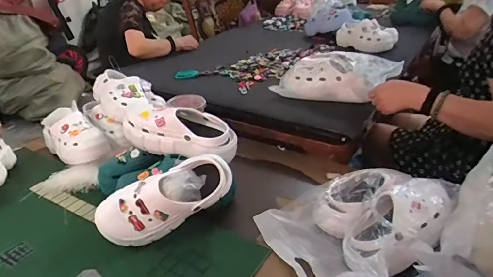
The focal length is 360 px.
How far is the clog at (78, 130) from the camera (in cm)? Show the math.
Opposite edges: (52, 111), (96, 160)
Real size ~ 19.1 cm
Size in the image = sqrt((96 - 52)**2 + (160 - 111)**2) = 66 px
Distance from the camera = focal length * real size / size in the image = 360 * 19.1 / 66 = 104.2 cm
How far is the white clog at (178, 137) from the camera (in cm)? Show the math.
Opposite edges: (122, 124), (237, 139)
Real size ~ 27.0 cm
Size in the image = sqrt((237 - 122)**2 + (139 - 124)**2) = 116 px
Distance from the camera = focal length * real size / size in the image = 360 * 27.0 / 116 = 83.8 cm
